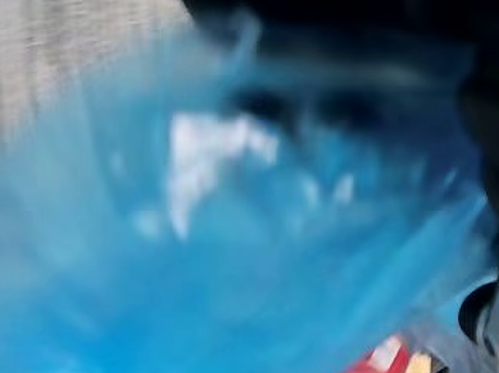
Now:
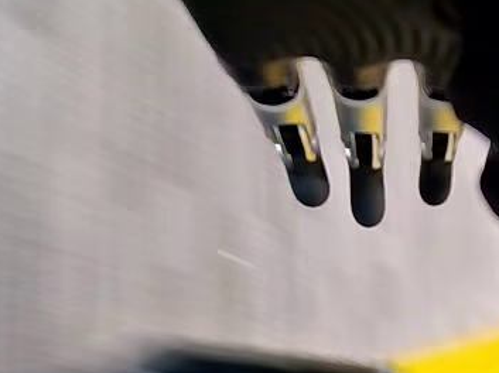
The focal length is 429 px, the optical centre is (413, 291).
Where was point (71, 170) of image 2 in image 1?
hidden
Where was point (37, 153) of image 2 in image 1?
hidden
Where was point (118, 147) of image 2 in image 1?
out of view
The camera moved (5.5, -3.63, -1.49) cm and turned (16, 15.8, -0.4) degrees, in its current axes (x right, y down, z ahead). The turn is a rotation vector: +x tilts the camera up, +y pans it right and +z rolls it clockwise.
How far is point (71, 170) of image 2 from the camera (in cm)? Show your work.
In image 1: hidden, so can't triangulate
Depth ~ 56.1 cm
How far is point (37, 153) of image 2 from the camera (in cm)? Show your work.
In image 1: hidden, so can't triangulate
Depth ~ 53.3 cm
